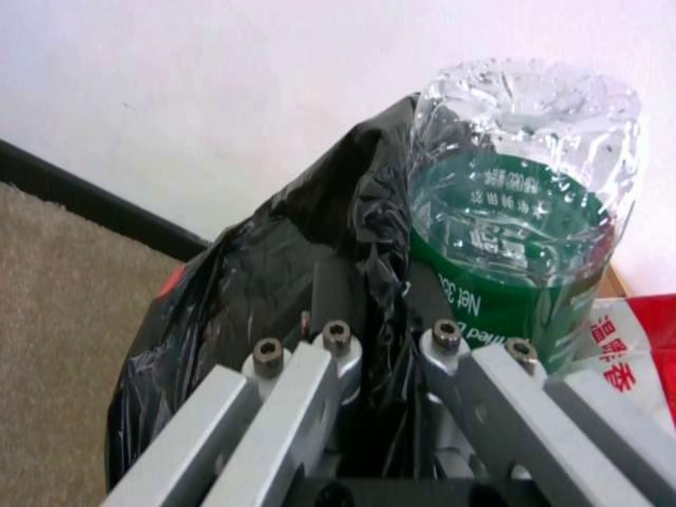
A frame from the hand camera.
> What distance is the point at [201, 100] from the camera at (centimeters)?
I'd say 39.6 centimeters.
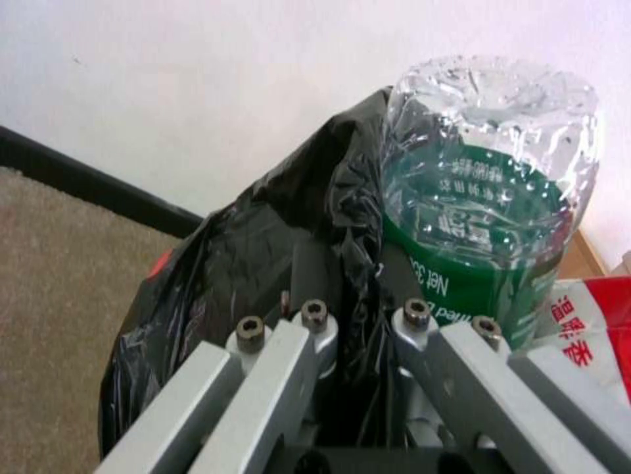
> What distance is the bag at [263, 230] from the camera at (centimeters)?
I'd say 13.8 centimeters.
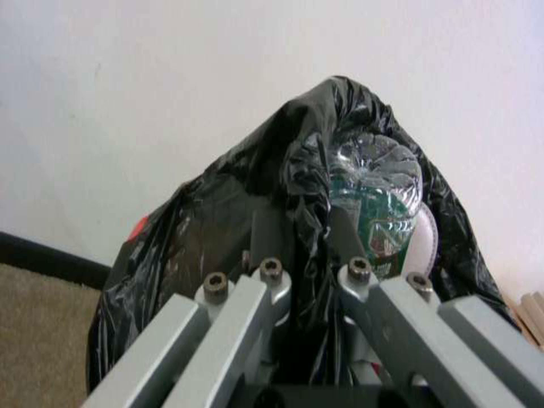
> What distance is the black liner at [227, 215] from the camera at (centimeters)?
I'd say 13.6 centimeters.
